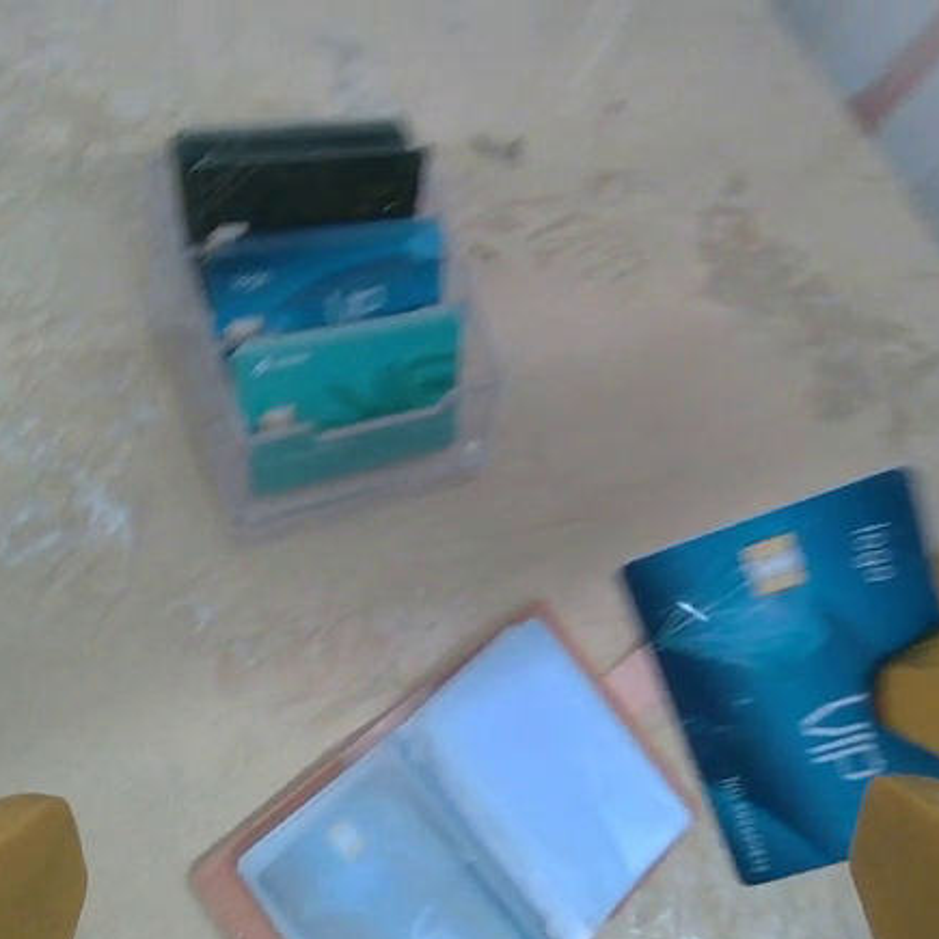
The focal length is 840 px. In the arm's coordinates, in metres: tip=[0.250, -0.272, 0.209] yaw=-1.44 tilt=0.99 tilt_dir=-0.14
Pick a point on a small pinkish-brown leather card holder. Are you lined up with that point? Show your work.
Small pinkish-brown leather card holder: pixel (547, 769)
Going straight down, the gripper lands at: (211, 901)
Gap right in the image ~ 0.109 m
Gap up in the image ~ 0.045 m
Image right, in the arm's axes = (cos(yaw), sin(yaw)) = (cos(-1.44), sin(-1.44)) = (0.130, -0.991)
Image up, in the arm's axes = (-sin(yaw), cos(yaw)) = (0.991, 0.130)
Move = gap right * image right + gap up * image up = 0.109 * (0.130, -0.991) + 0.045 * (0.991, 0.130) = (0.059, -0.102) m
New position = tip + move = (0.250, -0.272) + (0.059, -0.102) = (0.309, -0.374) m
Length of the move = sqrt(0.059**2 + (-0.102)**2) = 0.118 m
Lined up (within 0.02 m)? 0.118 >= 0.02, so no
